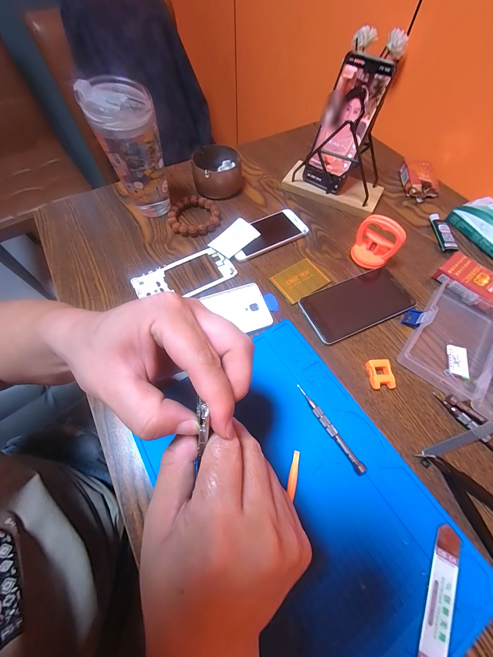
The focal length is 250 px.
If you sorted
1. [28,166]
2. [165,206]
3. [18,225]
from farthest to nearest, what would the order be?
[28,166] → [18,225] → [165,206]

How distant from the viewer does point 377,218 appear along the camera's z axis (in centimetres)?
35.2

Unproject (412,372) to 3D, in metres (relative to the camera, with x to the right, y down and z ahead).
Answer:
(0.206, 0.055, 0.311)

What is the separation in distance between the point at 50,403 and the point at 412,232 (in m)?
0.76

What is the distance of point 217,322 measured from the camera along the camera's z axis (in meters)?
0.16

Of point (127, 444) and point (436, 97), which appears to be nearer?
point (127, 444)

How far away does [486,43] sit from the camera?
454 mm

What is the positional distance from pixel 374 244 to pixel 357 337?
0.15 meters

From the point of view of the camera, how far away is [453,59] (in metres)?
0.48

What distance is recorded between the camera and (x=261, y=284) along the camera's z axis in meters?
0.37

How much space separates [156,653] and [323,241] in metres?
0.46

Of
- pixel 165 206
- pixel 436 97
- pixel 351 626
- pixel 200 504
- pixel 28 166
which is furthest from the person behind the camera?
pixel 28 166

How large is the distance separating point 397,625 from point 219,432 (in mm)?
245

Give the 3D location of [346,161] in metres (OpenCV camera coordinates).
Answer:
(0.164, -0.274, 0.413)

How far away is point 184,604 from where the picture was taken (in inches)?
4.48

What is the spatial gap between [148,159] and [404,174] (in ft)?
1.51

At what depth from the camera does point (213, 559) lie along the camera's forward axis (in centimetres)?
11.0

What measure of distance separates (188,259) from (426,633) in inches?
18.35

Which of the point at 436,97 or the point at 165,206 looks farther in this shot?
the point at 436,97

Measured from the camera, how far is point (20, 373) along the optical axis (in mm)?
275

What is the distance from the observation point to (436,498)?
0.826ft

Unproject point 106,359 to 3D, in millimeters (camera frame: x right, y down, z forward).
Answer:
(-82, 18, 147)

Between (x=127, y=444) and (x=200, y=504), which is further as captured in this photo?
(x=127, y=444)
